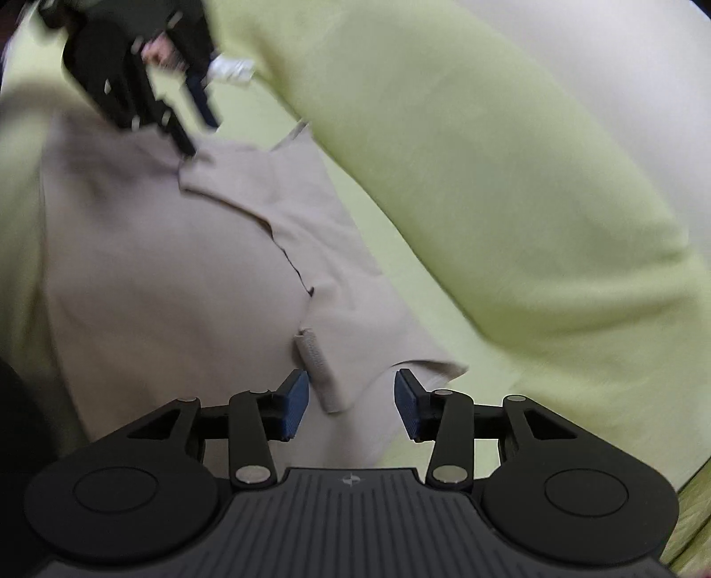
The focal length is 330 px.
Where along the depth axis is the surface at <468, 336>, counting from the camera?
=> 51.8 cm.
How far from the surface at <529, 167> is the surface at <535, 420>?
=> 54.4 cm.
depth of the surface at <478, 261>
=> 55.2 cm.
At what distance from the camera does the surface at <592, 242> appear?
=> 45.5 cm.
Give me the direct distance from the surface at <592, 242> to the surface at <462, 129>.
=> 30.5 cm.
From the camera, how far is the surface at <535, 420>?
=> 7.5 cm.
From where this photo was taken, how far away is the surface at <529, 167>?
=> 48.0 cm.
How far from the camera would you say the surface at <462, 129> is?
=> 51.4 cm.
